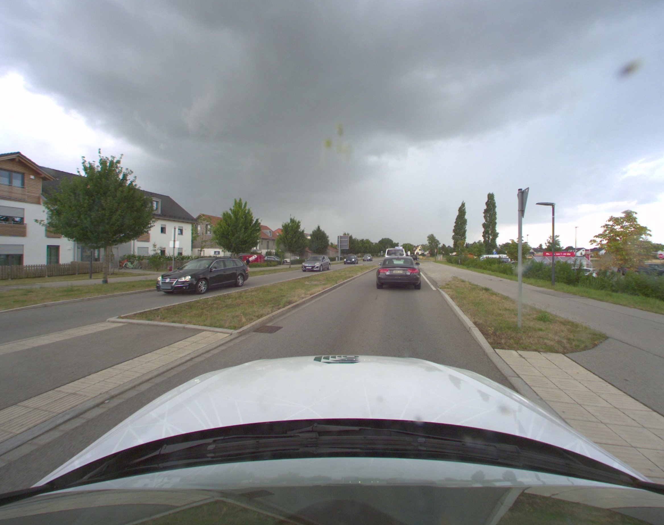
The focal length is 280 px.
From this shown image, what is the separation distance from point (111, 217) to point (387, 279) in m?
13.7

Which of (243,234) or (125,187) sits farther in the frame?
(243,234)

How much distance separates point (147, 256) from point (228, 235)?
48.6ft

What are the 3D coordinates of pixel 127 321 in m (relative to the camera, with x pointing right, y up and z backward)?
(-4.51, -1.27, -6.15)

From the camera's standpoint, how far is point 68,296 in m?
9.89

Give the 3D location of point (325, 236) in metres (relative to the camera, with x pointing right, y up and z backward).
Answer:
(-1.14, 4.64, -48.89)

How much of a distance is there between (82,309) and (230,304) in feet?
13.8

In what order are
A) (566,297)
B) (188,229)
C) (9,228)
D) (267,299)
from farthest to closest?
(188,229), (9,228), (566,297), (267,299)

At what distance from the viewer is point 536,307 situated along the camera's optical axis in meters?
7.30

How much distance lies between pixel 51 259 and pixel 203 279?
2377 centimetres

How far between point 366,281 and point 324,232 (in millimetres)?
35105

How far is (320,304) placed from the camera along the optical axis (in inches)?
333

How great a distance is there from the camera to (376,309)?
24.5 feet

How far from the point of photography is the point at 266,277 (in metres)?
19.4

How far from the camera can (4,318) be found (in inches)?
274

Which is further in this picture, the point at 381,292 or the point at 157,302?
the point at 381,292

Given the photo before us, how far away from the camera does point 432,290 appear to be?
10.9 meters

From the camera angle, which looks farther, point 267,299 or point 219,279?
point 219,279

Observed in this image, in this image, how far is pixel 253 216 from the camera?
2531 cm

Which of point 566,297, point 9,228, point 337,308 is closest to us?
point 337,308

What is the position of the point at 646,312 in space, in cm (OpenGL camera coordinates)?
(831, -129, -734)

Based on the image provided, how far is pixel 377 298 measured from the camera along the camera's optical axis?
9337 mm

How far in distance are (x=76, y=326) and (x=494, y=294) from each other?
12.0 m
